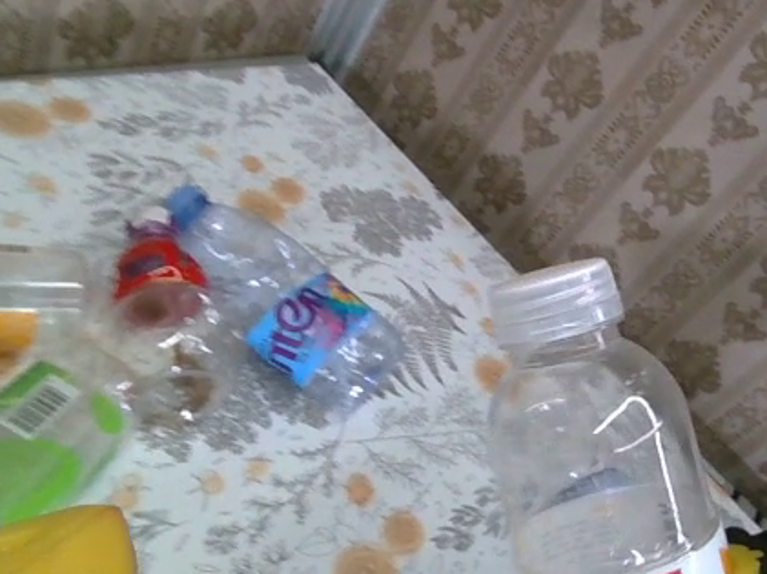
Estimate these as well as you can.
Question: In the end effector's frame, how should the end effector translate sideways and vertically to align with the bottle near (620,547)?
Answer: right 3.9 cm; down 8.2 cm

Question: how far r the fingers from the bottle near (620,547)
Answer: approximately 11.7 cm

